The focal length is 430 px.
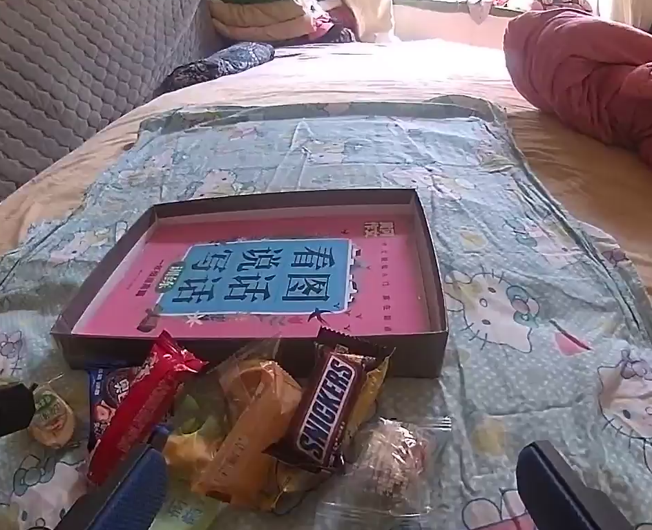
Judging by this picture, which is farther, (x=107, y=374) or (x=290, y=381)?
(x=107, y=374)

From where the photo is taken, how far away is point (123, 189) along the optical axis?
59.4 cm

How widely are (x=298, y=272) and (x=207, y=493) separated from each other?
0.720 feet

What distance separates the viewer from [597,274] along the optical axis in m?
0.352

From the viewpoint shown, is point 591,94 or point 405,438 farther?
point 591,94

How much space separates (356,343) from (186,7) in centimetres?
167.7

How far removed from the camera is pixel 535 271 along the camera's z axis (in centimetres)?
36.6

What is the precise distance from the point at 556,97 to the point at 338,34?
1.436 m

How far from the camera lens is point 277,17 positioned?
1.717m

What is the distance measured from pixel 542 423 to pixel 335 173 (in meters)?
0.420

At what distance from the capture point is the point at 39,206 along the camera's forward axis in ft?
1.890

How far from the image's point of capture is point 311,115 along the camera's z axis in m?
0.776

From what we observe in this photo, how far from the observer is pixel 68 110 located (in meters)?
0.848

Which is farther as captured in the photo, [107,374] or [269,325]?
[269,325]

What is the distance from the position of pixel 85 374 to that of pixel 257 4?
1912mm

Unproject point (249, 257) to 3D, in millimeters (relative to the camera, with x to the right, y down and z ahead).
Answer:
(-73, -8, 405)

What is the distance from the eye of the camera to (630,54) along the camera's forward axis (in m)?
0.583

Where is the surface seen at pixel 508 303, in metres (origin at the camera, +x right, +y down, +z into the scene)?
(0.154, 0.030, 0.335)

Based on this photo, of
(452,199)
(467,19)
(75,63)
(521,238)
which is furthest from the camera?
(467,19)

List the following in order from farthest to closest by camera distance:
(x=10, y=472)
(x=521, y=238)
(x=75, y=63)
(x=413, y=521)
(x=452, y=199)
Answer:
1. (x=75, y=63)
2. (x=452, y=199)
3. (x=521, y=238)
4. (x=10, y=472)
5. (x=413, y=521)

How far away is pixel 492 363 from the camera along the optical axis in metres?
0.272

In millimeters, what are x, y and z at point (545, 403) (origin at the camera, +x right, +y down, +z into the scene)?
(141, 86, 236)

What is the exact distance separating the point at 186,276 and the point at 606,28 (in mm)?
845
